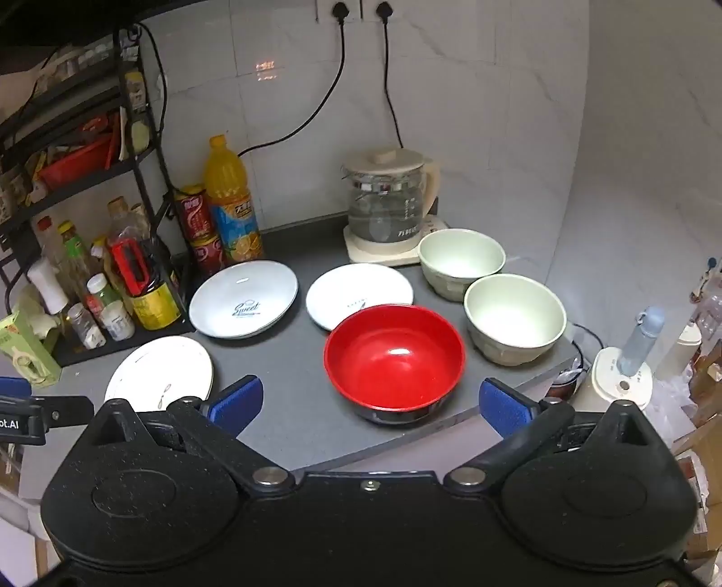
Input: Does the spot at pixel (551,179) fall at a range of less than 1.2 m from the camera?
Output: yes
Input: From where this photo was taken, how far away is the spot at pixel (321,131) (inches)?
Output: I'd say 24.7 in.
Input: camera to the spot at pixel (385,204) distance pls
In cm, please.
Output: About 58.2 cm.
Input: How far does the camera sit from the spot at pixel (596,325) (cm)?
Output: Approximately 99.4 cm.
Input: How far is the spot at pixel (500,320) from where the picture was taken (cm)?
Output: Maybe 50.5 cm.
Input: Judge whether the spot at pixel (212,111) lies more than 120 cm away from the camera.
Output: no
